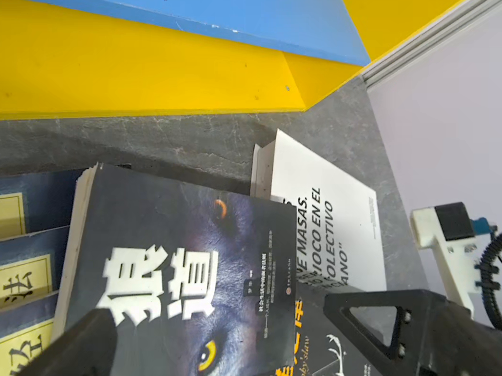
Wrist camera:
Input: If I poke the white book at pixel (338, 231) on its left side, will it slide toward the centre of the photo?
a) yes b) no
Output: b)
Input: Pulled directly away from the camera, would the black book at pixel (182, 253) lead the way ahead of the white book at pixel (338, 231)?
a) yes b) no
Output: b)
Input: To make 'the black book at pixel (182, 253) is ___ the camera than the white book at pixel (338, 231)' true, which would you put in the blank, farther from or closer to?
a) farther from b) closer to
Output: b)
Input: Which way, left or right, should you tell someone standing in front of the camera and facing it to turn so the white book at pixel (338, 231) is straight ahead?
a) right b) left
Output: b)
